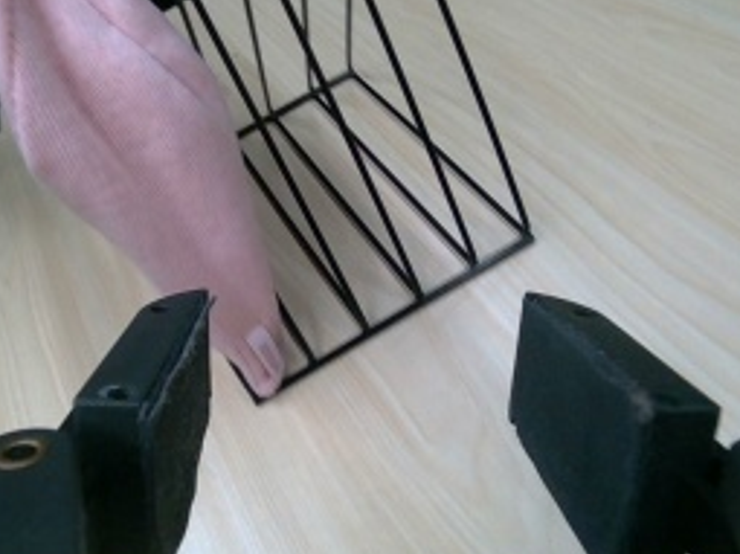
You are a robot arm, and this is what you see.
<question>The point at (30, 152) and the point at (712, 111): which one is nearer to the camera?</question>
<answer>It's the point at (30, 152).</answer>
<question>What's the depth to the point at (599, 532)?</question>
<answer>8.0 centimeters.</answer>
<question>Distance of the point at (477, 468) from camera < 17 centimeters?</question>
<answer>No</answer>
